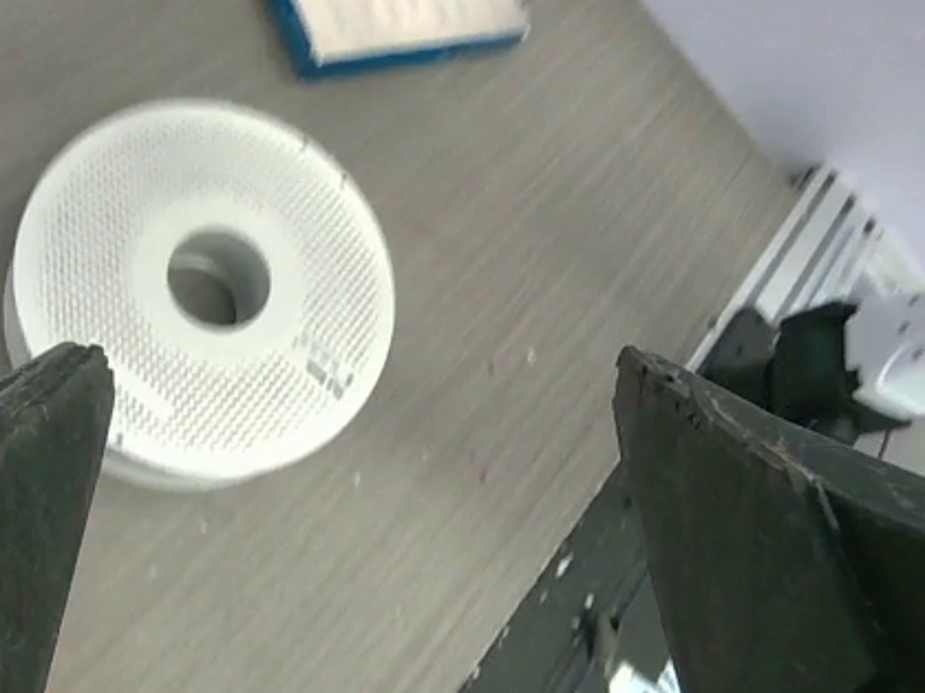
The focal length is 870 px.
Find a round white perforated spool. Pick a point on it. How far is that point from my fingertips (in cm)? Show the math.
Where the fingertips would meet: at (360, 360), depth ~ 14.9 cm
Round white perforated spool: at (204, 184), depth ~ 46.0 cm
Forward = object depth - fingertip depth = 46.0 - 14.9 = 31.1 cm
Right of the fingertips ~ -9.0 cm
Down from the fingertips ~ -5.5 cm
Total distance = sqrt(forward**2 + right**2 + down**2) = sqrt(31.1**2 + (-9.0)**2 + (-5.5)**2) = 32.8 cm
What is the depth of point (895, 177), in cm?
79.4
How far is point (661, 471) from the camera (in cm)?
12.4
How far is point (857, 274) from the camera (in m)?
0.796
